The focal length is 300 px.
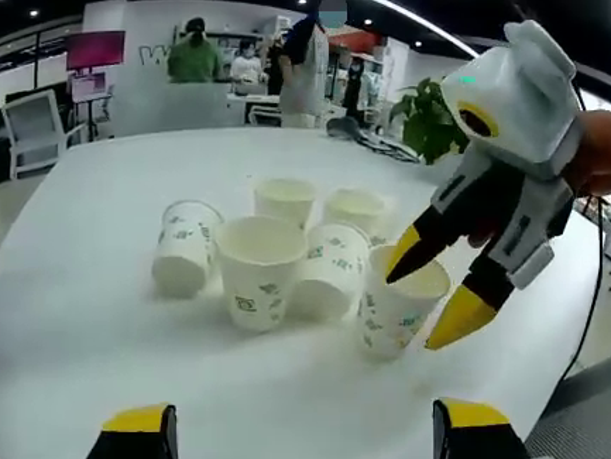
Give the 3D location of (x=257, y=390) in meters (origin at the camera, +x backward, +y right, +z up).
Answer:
(-0.196, -0.036, -0.119)

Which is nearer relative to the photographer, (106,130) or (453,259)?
(453,259)

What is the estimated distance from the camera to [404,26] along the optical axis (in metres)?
4.500

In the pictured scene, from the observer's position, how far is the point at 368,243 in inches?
12.23

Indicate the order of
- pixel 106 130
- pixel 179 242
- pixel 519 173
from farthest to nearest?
1. pixel 106 130
2. pixel 179 242
3. pixel 519 173

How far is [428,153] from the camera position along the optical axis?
0.832 meters

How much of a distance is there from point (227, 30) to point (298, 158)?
4895mm

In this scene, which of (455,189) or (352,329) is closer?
(455,189)

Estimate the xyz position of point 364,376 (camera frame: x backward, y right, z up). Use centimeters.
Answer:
(-22.1, 5.0, -12.0)

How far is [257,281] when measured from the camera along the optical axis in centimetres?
21.4

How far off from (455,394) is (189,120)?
2834mm

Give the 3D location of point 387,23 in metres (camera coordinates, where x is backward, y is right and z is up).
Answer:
(-4.543, 1.538, 4.010)

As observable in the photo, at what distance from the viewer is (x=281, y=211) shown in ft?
1.028

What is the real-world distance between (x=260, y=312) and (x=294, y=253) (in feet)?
0.184

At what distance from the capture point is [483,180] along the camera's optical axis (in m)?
0.181

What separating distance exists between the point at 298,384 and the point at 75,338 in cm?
20.7

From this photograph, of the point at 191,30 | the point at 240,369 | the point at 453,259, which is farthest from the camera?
the point at 191,30

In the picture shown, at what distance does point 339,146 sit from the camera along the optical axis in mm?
1003

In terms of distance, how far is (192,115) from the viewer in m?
2.474

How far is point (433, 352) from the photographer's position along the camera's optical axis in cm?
25.1

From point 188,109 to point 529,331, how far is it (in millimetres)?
2804

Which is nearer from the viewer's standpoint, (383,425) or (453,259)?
(383,425)

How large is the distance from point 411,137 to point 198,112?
2227 mm
